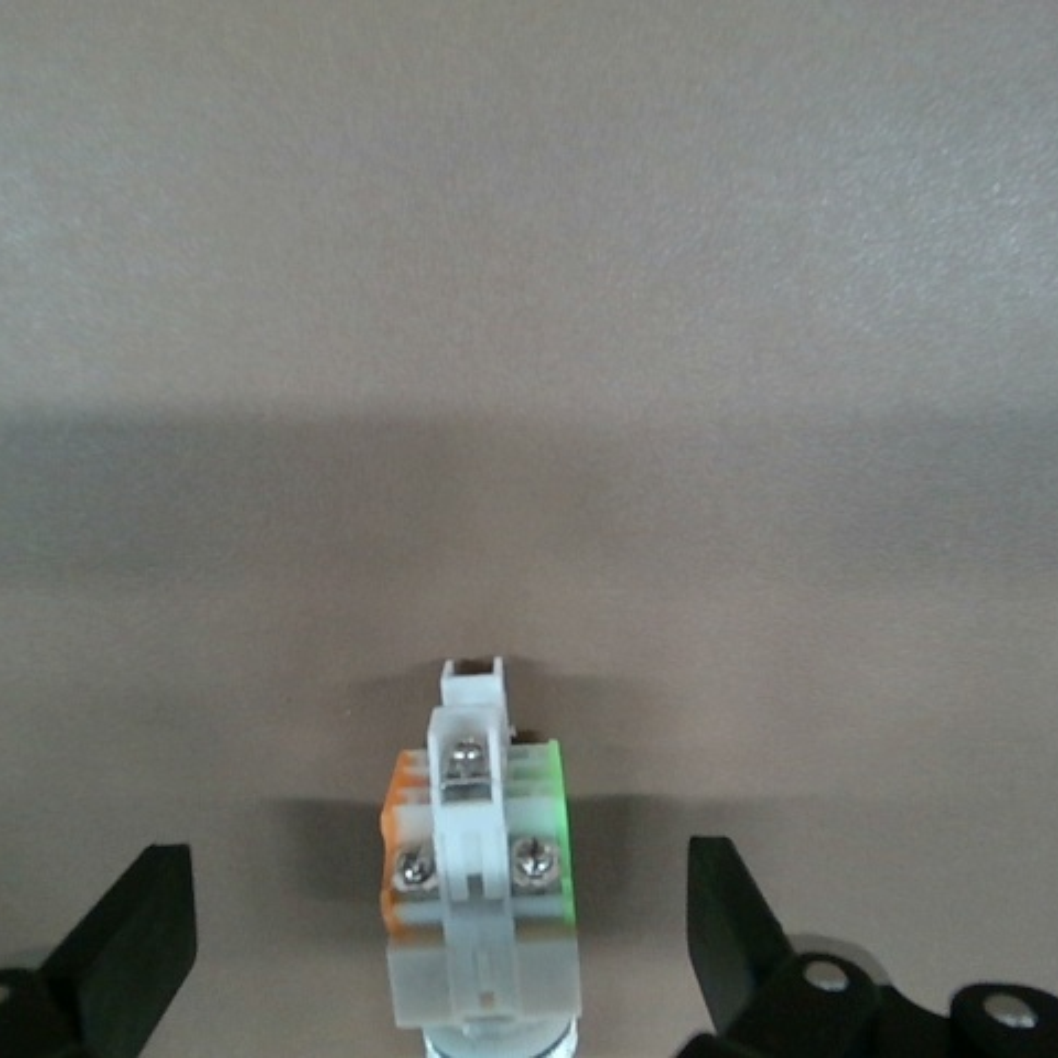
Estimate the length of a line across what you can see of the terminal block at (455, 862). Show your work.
Real size ≈ 2.9 cm
Edges: (383, 868), (570, 855)
Size in the image = √((570 − 383)² + (868 − 855)²) = 187 px
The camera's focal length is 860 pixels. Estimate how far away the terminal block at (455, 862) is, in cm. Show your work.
Depth = focal length × real size ÷ size in the image = 860 × 2.9 ÷ 187 = 13.3 cm
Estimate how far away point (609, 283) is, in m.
0.143
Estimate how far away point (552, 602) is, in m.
0.155
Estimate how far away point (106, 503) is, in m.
0.152
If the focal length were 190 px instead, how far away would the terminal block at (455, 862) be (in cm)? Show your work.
Depth = focal length × real size ÷ size in the image = 190 × 2.9 ÷ 187 = 2.9 cm
